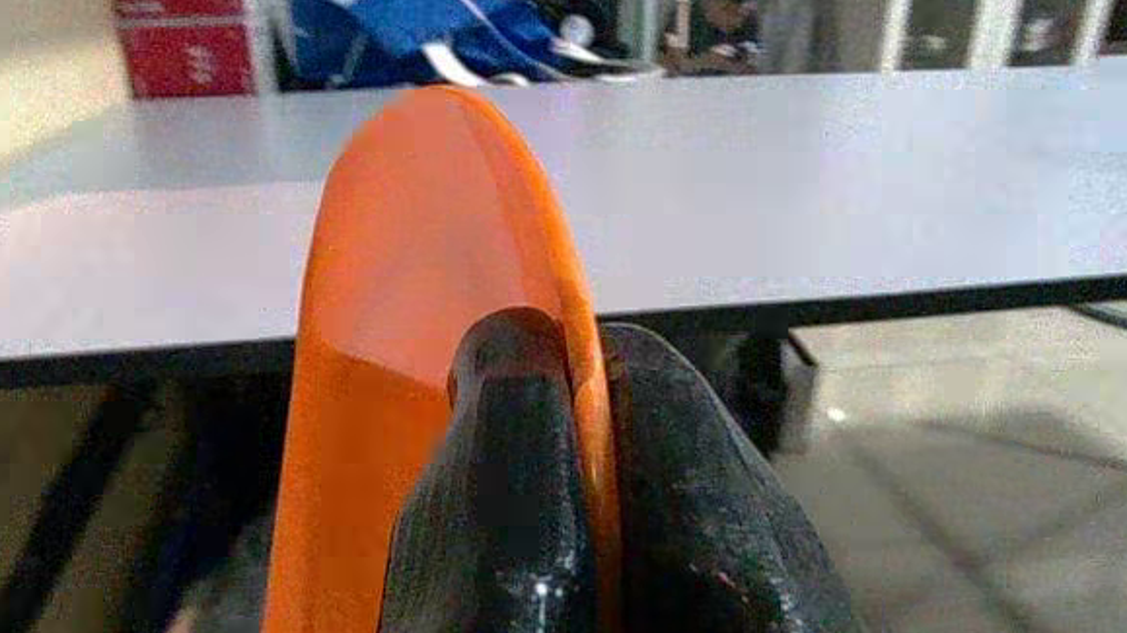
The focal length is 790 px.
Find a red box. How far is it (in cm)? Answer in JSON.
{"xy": [178, 59], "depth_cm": 94.4}
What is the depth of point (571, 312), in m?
0.083
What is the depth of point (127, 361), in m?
0.318
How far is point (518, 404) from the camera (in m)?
0.069
